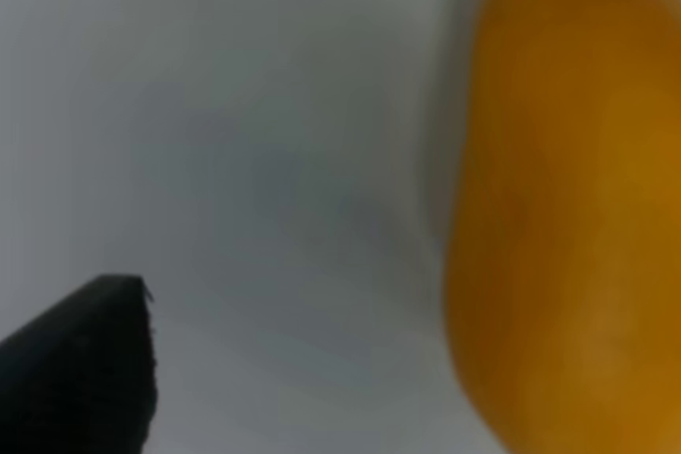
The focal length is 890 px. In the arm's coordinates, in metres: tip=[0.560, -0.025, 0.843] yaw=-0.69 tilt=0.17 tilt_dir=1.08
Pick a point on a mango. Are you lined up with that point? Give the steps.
Mango: pixel (599, 207)
Where the gripper would land: (481, 205)
Offset right in the picture ≈ 0.022 m
Offset up in the picture ≈ 0.004 m
Picture right, in the arm's axes = (cos(yaw), sin(yaw)) = (cos(-0.69), sin(-0.69)) = (0.771, -0.637)
Picture up, in the arm's axes = (-sin(yaw), cos(yaw)) = (0.637, 0.771)
Move = offset right × picture right + offset up × picture up = 0.022 × (0.771, -0.637) + 0.004 × (0.637, 0.771) = (0.020, -0.011) m
Target = tip + move = (0.560, -0.025) + (0.020, -0.011) = (0.580, -0.036) m
Length of the move = √(0.020² + (-0.011)²) = 0.023 m
Lined up (within 0.02 m)? 0.023 ≥ 0.02, so no
